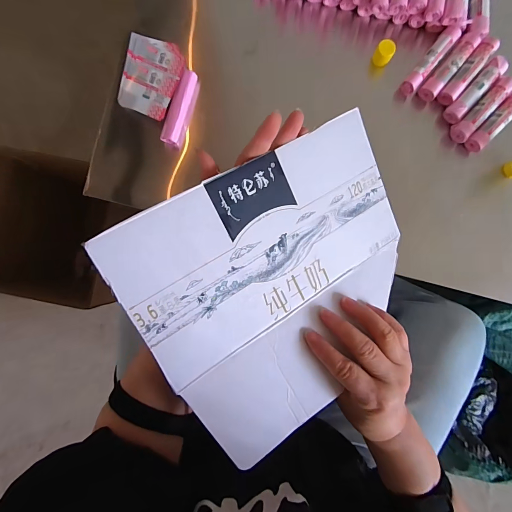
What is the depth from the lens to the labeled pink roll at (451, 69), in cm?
53.2
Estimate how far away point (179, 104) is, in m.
0.52
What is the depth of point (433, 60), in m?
0.52
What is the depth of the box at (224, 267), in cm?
29.0
